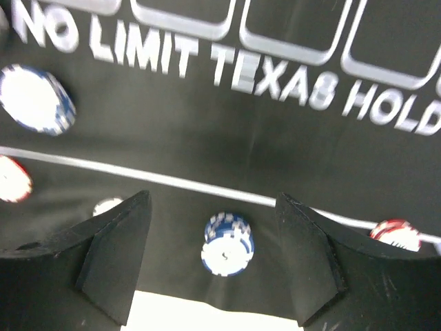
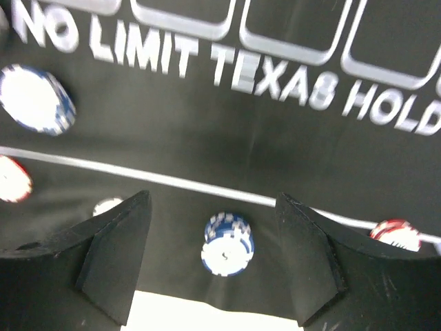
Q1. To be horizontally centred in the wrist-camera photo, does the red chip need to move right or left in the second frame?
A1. right

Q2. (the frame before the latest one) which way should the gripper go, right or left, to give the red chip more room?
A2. right

